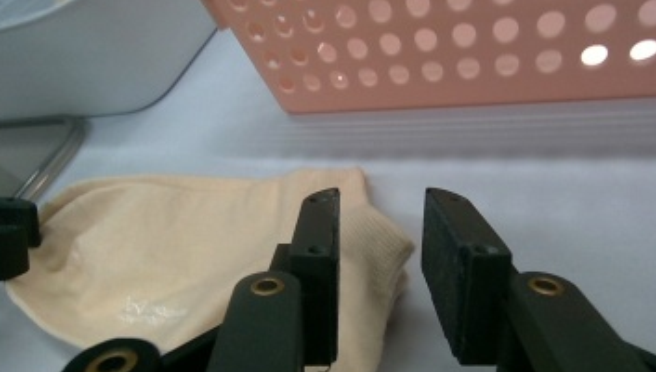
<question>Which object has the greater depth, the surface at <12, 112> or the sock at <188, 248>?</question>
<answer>the surface at <12, 112></answer>
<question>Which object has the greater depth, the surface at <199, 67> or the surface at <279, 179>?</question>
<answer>the surface at <199, 67></answer>
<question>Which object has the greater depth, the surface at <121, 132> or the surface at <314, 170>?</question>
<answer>the surface at <121, 132></answer>
